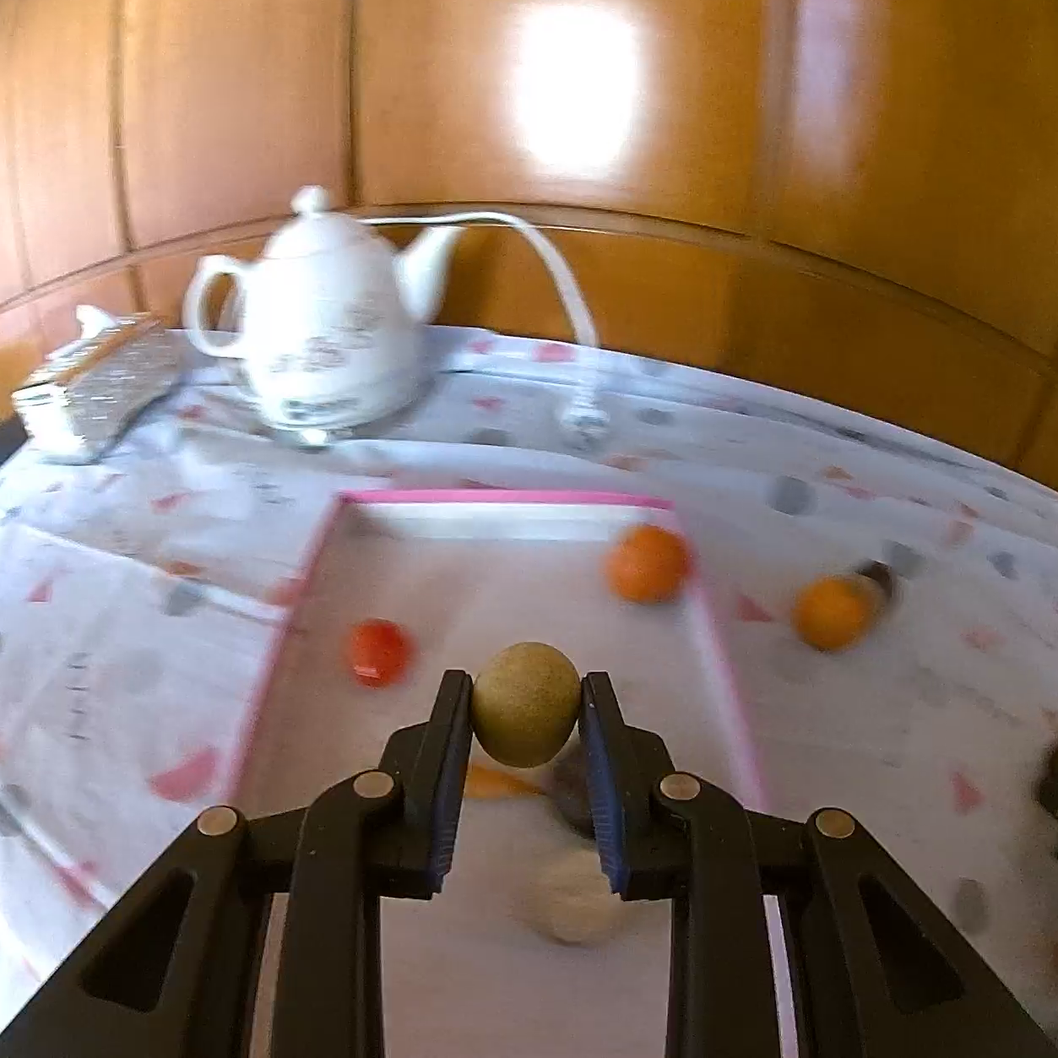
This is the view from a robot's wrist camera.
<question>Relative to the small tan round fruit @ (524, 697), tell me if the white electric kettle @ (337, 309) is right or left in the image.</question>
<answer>left</answer>
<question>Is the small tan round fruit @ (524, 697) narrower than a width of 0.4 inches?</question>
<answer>no</answer>
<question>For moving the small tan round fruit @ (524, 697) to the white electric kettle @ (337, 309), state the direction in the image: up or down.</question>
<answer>up</answer>
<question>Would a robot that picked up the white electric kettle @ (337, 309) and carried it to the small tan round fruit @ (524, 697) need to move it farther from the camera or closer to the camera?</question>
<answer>closer</answer>
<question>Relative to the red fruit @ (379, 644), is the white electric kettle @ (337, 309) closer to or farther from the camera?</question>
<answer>farther</answer>
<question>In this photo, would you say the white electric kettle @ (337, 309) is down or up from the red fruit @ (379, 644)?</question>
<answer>up</answer>
